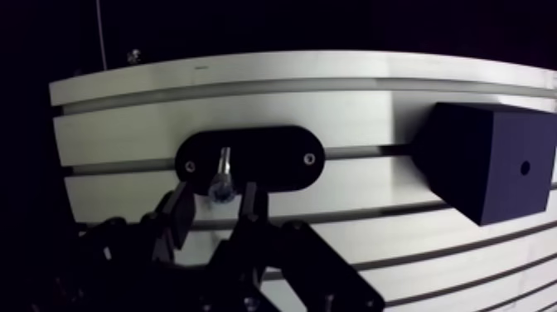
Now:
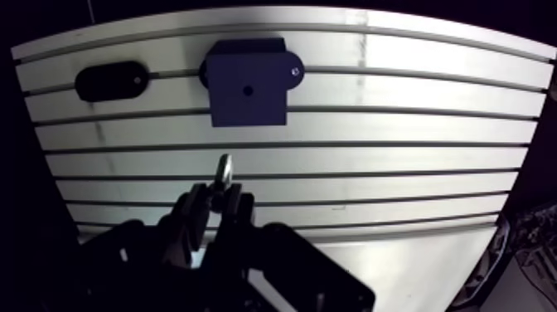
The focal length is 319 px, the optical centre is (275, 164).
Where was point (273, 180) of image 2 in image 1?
[459, 293]
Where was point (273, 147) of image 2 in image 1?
[469, 250]
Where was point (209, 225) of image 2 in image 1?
out of view
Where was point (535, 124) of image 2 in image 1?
out of view
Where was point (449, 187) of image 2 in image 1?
out of view
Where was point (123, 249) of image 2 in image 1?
on the gripper
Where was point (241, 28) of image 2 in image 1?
[456, 88]
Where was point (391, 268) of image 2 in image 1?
out of view
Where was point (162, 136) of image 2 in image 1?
hidden
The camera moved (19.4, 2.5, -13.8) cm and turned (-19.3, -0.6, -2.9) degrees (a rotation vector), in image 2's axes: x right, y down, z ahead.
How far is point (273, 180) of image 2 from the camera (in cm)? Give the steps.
In image 1: (459, 293)
Lens distortion: too large to triangulate
Estimated depth ~ 44.0 cm
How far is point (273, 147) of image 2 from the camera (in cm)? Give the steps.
In image 1: (469, 250)
Lens distortion: too large to triangulate
Estimated depth ~ 41.1 cm
